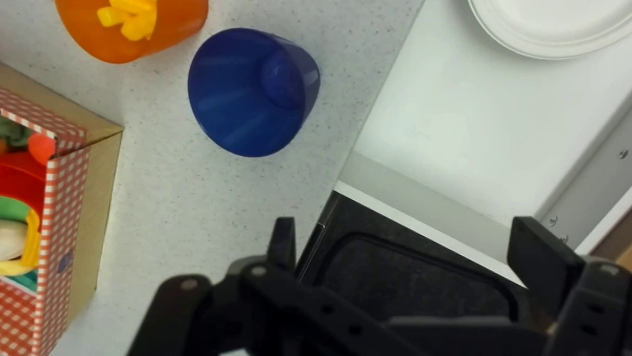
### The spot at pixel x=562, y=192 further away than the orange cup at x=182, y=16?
Yes

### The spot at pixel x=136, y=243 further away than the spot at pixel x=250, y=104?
Yes

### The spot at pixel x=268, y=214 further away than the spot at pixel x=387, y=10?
Yes

